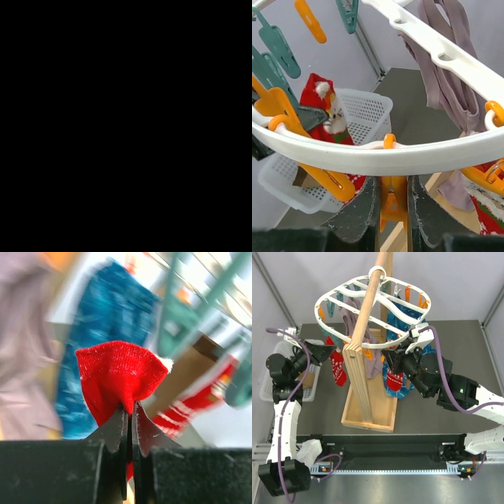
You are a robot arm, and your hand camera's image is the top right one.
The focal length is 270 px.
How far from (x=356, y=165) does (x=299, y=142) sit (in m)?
0.03

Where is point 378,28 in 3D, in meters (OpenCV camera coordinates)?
(0.003, -0.309, 0.866)

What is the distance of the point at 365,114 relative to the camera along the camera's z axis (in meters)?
0.81

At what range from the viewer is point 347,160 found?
11.9 centimetres

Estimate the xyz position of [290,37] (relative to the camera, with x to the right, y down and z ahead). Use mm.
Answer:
(-230, -235, 746)

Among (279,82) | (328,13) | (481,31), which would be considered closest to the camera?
(279,82)

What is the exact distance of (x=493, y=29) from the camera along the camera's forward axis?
66.0 centimetres

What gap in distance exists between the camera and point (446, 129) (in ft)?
2.31

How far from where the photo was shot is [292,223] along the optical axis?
2.337 ft

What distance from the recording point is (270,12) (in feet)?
2.29

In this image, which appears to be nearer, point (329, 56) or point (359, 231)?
point (359, 231)

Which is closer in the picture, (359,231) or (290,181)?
(359,231)

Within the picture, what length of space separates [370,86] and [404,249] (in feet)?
2.06

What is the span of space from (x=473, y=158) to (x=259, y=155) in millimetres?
282

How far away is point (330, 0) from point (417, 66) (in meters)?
0.33

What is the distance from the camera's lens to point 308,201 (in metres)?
0.67

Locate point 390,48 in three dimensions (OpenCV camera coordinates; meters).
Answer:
(0.042, -0.259, 0.916)

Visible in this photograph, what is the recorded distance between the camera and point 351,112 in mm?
849

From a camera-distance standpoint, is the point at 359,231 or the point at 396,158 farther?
the point at 396,158

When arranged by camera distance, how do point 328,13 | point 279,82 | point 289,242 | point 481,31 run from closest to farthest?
point 289,242, point 279,82, point 481,31, point 328,13

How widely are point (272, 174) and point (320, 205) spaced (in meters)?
0.23

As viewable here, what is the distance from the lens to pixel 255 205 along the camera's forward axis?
0.76m

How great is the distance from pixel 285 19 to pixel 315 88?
1.619 feet
